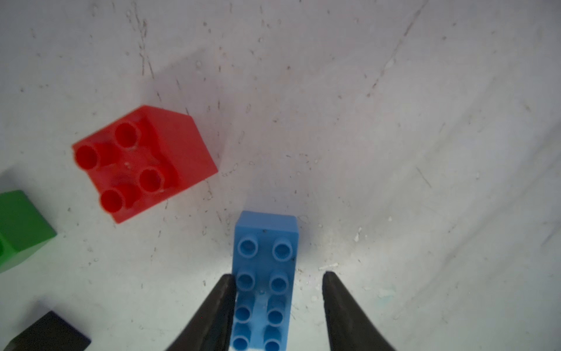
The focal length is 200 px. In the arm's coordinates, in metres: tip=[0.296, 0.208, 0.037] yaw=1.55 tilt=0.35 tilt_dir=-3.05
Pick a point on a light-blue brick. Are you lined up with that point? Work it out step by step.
Light-blue brick: at (266, 239)
Where the gripper would land: (278, 284)
Gap right in the picture ≈ -0.005 m
Gap up in the picture ≈ 0.019 m
Picture right, in the arm's axes = (cos(yaw), sin(yaw)) = (cos(1.55), sin(1.55)) = (0.021, 1.000)
Picture up, in the arm's axes = (-sin(yaw), cos(yaw)) = (-1.000, 0.021)
Move = gap right × picture right + gap up × picture up = -0.005 × (0.021, 1.000) + 0.019 × (-1.000, 0.021) = (-0.019, -0.005) m
Target = tip + move = (0.296, 0.208) + (-0.019, -0.005) = (0.277, 0.203) m
Distance to move = √((-0.019)² + (-0.005)²) = 0.01965 m
Lined up (within 0.02 m)? 0.01965 < 0.02, so yes
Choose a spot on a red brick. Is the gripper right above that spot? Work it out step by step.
Red brick: at (142, 164)
Where the gripper would land: (278, 284)
Gap right in the picture ≈ -0.050 m
Gap up in the picture ≈ 0.054 m
Picture right, in the arm's axes = (cos(yaw), sin(yaw)) = (cos(1.55), sin(1.55)) = (0.021, 1.000)
Picture up, in the arm's axes = (-sin(yaw), cos(yaw)) = (-1.000, 0.021)
Move = gap right × picture right + gap up × picture up = -0.050 × (0.021, 1.000) + 0.054 × (-1.000, 0.021) = (-0.055, -0.049) m
Target = tip + move = (0.296, 0.208) + (-0.055, -0.049) = (0.241, 0.159) m
Distance to move = √((-0.055)² + (-0.049)²) = 0.074 m
Lined up (within 0.02 m)? 0.074 ≥ 0.02, so no
